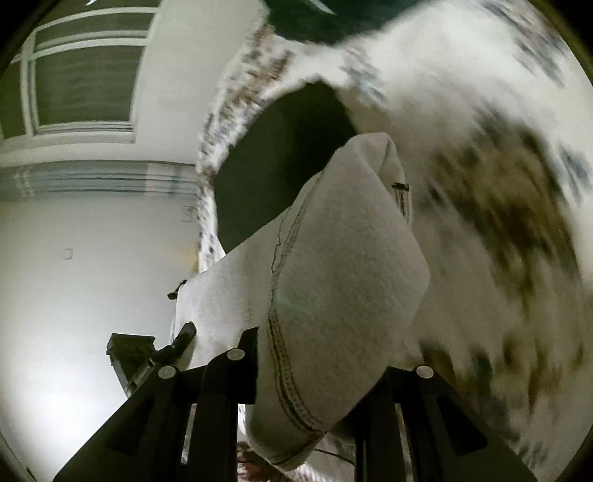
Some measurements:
camera depth of the point at <270, 408> - 2.7 inches
nearest to cam (the point at <163, 226>|the point at <125, 269>) - The point at <125, 269>
farther from camera (the point at <300, 441> vs the point at <127, 196>) - The point at <127, 196>
distance between the point at <300, 441> and the point at <125, 269> - 75.9 inches
viewer distance to the point at <291, 361> - 2.9 inches
the point at <127, 196> ↔ the point at <270, 408> distance - 84.0 inches
lens-to-point at <280, 390> distance - 2.8 inches
